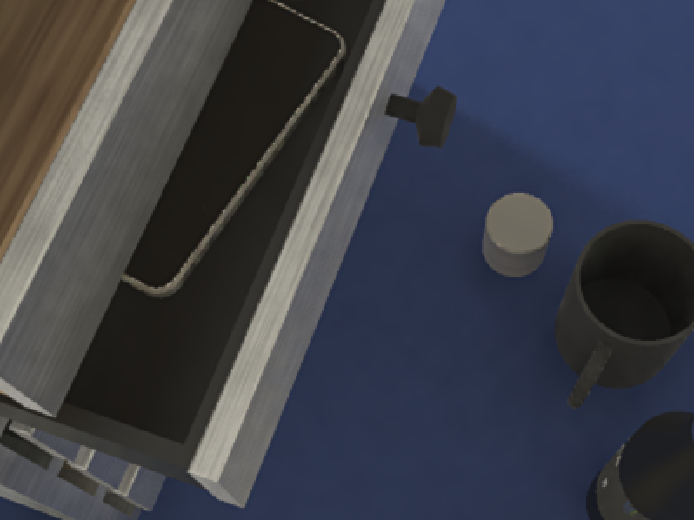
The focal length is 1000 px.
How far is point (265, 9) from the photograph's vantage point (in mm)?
503

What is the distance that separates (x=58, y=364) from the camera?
0.344 meters

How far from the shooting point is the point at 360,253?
29.24 inches

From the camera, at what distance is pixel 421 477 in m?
0.675

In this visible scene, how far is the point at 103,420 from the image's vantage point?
0.384 meters

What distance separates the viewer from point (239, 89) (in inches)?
19.13

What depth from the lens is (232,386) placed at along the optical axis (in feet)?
1.230

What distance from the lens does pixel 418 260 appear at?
2.420 feet

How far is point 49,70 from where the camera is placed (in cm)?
40.9
